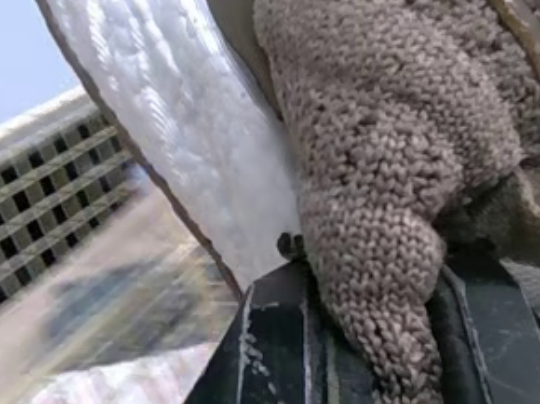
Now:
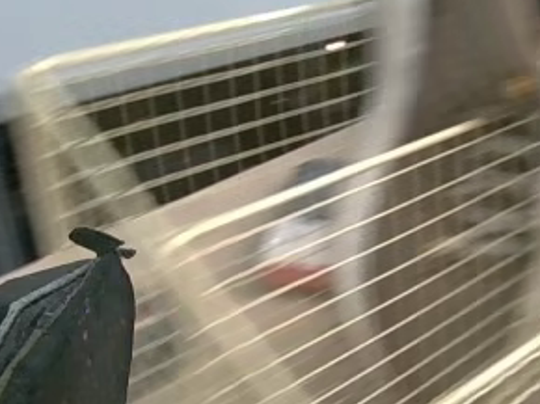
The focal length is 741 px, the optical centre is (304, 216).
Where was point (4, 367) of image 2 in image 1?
on the gripper
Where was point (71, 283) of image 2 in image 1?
on the gripper
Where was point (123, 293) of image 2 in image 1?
on the gripper
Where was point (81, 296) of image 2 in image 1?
on the gripper
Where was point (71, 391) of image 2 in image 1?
on the gripper
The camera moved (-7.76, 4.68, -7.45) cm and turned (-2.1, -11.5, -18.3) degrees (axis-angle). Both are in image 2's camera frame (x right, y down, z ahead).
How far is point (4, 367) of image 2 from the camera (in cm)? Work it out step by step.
Same point in image 1: it moves with the camera, so can't triangulate
Depth by eye ≈ 6.6 cm
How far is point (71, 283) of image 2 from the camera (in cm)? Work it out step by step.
Same point in image 1: it moves with the camera, so can't triangulate
Depth by eye ≈ 8.2 cm
